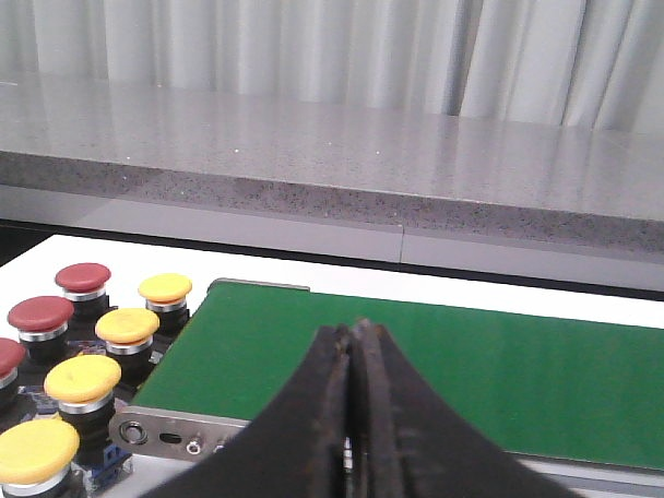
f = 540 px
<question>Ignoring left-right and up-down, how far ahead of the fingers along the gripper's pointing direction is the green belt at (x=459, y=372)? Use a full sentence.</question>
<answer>Counting only the direction the gripper points, the green belt at (x=459, y=372) is ahead of the jaw tips by 19.1 cm.</answer>
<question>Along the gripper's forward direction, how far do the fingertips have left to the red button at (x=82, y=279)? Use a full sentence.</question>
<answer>The forward offset of the red button at (x=82, y=279) from the gripper's fingertips along the approach axis is 27.0 cm.</answer>
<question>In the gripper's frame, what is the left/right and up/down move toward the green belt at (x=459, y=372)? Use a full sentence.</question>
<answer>The alignment correction needed for the green belt at (x=459, y=372) in the end effector's frame is 7.2 cm right and 12.6 cm down.</answer>
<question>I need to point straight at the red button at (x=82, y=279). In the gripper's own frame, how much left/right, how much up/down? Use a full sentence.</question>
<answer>The alignment correction needed for the red button at (x=82, y=279) in the gripper's own frame is 19.3 cm left and 9.5 cm down.</answer>
